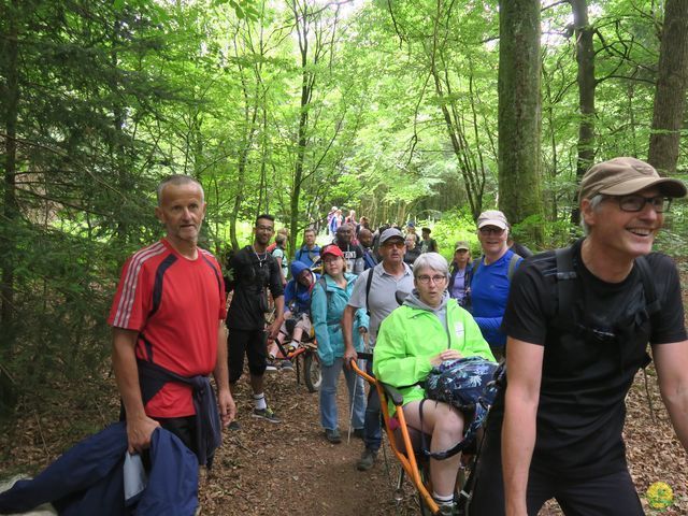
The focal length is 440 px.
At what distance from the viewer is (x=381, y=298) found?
446cm

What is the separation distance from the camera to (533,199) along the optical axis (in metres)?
4.99

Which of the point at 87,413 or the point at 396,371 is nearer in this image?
the point at 396,371

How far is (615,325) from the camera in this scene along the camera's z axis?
1.75 metres

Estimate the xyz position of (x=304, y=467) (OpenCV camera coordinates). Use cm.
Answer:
(-41, 220, 458)

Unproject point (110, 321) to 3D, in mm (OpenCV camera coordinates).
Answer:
(-1157, 316, 2158)

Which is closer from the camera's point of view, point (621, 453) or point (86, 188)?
point (621, 453)

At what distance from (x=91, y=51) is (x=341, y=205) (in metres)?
22.5

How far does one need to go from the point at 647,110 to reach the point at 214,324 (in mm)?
12641

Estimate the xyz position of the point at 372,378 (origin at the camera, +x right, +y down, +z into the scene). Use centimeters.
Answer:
(23, 98, 353)

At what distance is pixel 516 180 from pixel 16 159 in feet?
16.5

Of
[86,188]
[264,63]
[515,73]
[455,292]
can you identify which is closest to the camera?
[86,188]

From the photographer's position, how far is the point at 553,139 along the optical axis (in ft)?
32.9

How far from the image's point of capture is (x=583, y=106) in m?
10.6

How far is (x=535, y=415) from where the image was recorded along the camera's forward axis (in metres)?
1.75

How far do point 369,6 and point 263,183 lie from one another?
16.9 feet

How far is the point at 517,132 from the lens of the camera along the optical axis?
4.96 m

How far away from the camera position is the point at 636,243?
5.16 ft

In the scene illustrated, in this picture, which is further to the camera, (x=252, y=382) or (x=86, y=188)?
(x=252, y=382)

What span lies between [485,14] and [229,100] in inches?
226

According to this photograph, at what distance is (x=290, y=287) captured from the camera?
22.0ft

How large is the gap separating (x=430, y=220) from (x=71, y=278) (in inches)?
969

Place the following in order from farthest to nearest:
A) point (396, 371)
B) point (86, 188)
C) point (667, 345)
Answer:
point (86, 188) → point (396, 371) → point (667, 345)
